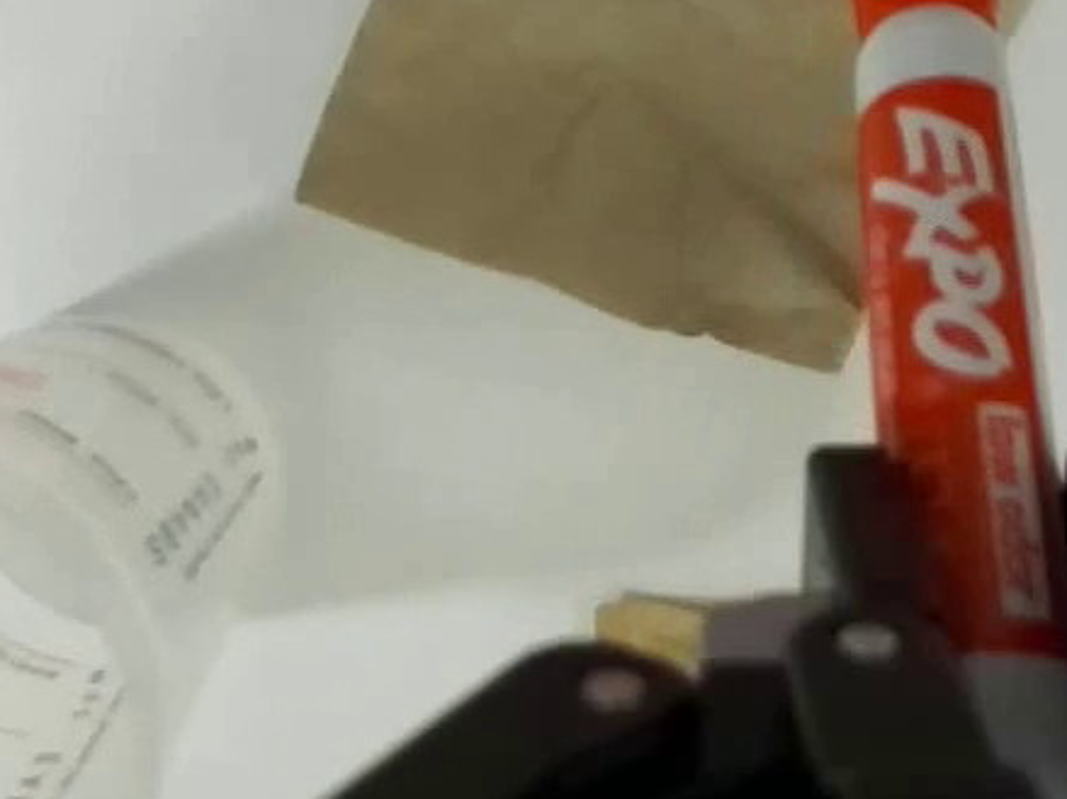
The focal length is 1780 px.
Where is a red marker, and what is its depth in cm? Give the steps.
Location: (956, 382)
Endpoints: (874, 374), (1036, 353)
Size in the image = √((1036 - 874)² + (374 - 353)²) = 163 px
Actual size ≈ 1.5 cm
Distance = focal length × actual size / size in the image = 1780 × 1.5 / 163 = 16.4 cm
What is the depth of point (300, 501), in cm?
34.7
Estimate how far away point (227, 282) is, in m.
0.336
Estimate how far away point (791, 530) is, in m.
0.341
